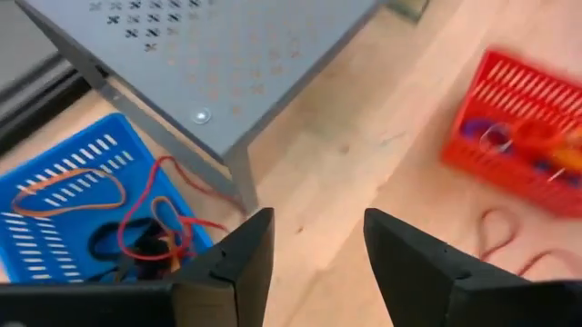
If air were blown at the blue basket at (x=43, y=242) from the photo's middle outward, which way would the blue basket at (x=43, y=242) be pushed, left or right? left
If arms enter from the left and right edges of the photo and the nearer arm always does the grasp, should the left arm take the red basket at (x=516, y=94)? no
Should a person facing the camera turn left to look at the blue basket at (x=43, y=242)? no
